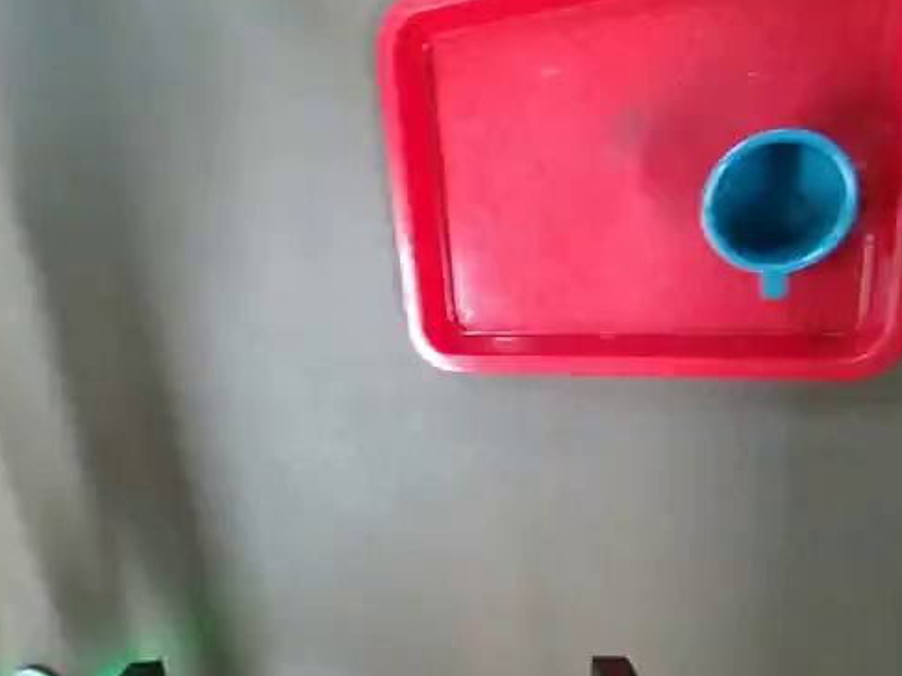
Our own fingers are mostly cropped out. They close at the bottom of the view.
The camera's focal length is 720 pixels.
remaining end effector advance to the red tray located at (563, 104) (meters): 0.352
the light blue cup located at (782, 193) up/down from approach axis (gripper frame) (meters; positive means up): 0.156
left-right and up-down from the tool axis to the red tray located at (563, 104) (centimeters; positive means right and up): (10.1, 22.3)
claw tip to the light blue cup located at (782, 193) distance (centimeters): 40.9
